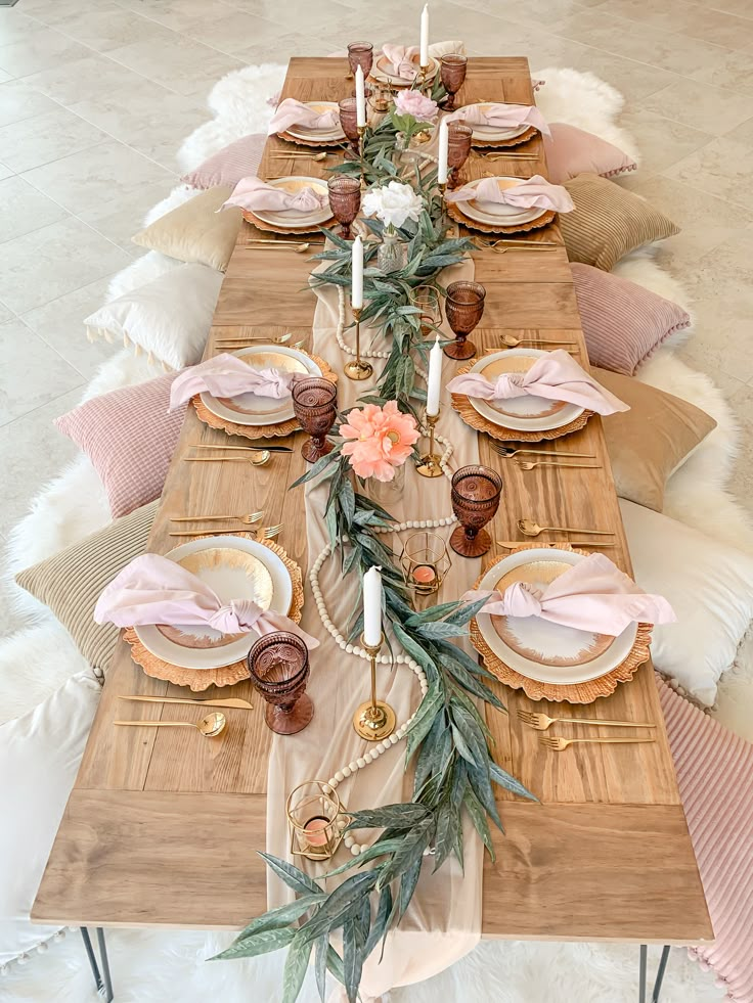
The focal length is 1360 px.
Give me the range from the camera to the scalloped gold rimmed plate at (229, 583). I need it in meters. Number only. 2.517
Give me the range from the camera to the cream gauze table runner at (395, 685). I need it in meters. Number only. 2.374
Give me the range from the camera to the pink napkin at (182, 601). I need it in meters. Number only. 2.384
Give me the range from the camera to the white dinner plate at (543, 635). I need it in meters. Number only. 2.428
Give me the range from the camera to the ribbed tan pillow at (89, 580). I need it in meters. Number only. 2.942
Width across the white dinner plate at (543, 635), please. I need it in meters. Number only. 0.271
